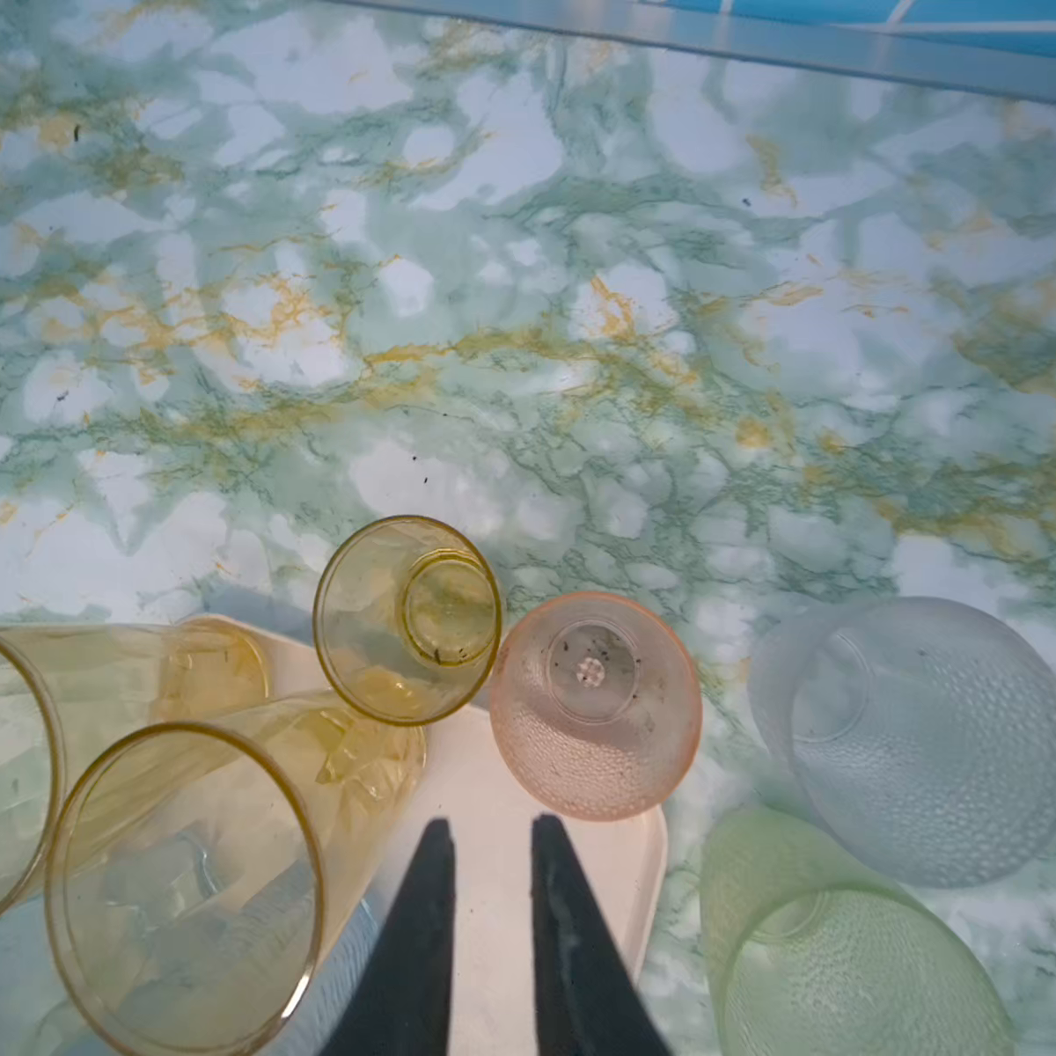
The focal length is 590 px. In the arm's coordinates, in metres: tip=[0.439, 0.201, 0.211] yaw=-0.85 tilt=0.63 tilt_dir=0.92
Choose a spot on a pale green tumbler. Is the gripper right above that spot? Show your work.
Pale green tumbler: pixel (839, 970)
Where the gripper would land: (532, 715)
Offset right in the image ≈ 0.087 m
Offset up in the image ≈ -0.062 m
Image right, in the arm's axes = (cos(yaw), sin(yaw)) = (cos(-0.85), sin(-0.85)) = (0.660, -0.751)
Image up, in the arm's axes = (-sin(yaw), cos(yaw)) = (0.751, 0.660)
Move = offset right × image right + offset up × image up = 0.087 × (0.660, -0.751) + (-0.062) × (0.751, 0.660) = (0.011, -0.106) m
Target = tip + move = (0.439, 0.201) + (0.011, -0.106) = (0.450, 0.095) m
Distance to move = √(0.011² + (-0.106)²) = 0.107 m
Lined up (within 0.02 m)? 0.107 ≥ 0.02, so no
